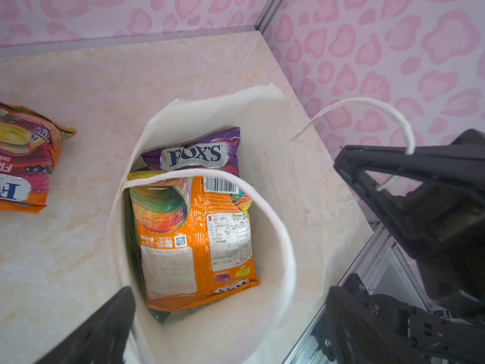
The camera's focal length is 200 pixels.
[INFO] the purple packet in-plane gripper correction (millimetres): left: 22; up: 2
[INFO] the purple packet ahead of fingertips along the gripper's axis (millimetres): 166
